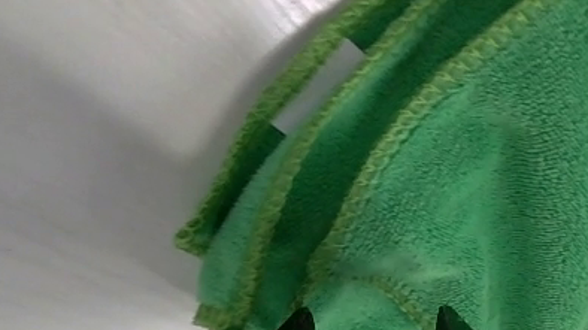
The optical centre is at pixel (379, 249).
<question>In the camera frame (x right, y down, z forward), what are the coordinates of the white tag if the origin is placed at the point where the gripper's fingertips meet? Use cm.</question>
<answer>[-0.5, -6.3, -0.5]</answer>
